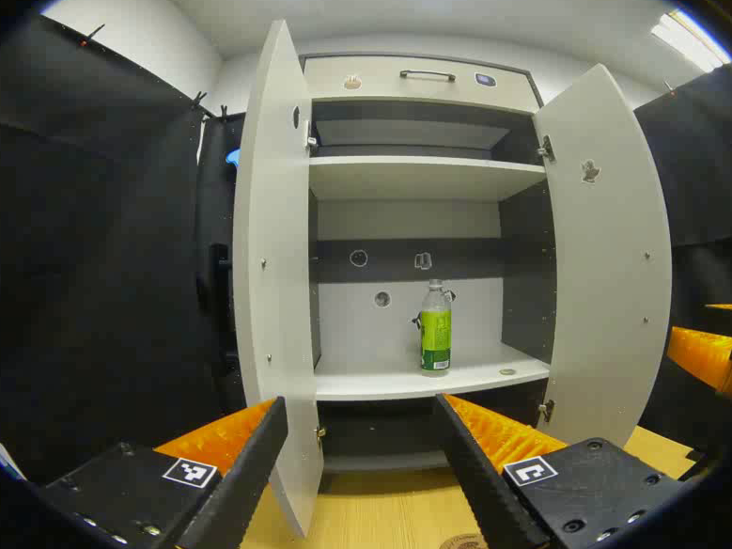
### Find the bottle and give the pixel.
(436, 329)

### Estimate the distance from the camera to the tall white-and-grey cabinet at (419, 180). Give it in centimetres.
~58.3 cm

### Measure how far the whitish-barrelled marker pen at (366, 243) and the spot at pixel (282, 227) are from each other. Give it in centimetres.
This photo doesn't show any whitish-barrelled marker pen.

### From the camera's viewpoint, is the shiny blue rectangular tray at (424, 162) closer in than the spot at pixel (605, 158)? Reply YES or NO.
I don't see the shiny blue rectangular tray anywhere in the frame.

